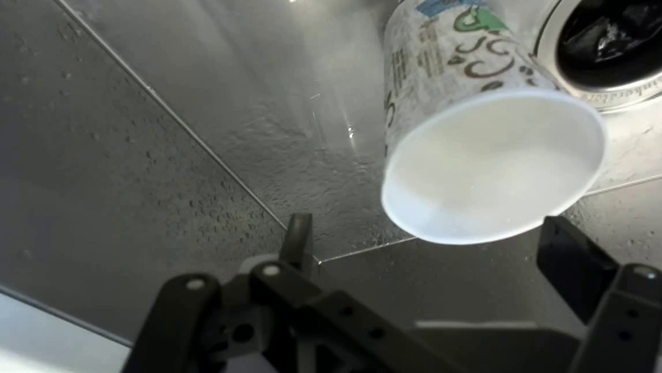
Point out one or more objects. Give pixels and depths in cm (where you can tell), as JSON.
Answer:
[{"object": "cup", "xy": [488, 131]}, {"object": "drain", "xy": [629, 33], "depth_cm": 25.6}]

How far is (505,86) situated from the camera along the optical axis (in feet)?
0.45

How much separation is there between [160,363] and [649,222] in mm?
406

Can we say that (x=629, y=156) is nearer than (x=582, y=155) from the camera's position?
No

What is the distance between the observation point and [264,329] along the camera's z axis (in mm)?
116

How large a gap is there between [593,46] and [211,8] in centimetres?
23.0

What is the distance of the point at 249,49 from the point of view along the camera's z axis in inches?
9.67

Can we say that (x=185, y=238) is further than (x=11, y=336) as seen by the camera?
Yes

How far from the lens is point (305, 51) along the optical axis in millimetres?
248

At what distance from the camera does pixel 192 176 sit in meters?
0.28

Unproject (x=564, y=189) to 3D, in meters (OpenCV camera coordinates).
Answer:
(0.095, 0.001, 0.171)

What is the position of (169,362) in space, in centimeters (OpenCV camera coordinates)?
(-3.1, 3.4, 8.4)

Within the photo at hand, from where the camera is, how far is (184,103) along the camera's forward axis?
273 mm

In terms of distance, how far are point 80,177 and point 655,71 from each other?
33.8 cm

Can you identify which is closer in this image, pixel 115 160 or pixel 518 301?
pixel 115 160

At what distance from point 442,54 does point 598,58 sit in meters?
0.17

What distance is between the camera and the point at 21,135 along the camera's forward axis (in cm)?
18.4

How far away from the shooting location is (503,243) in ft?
1.16
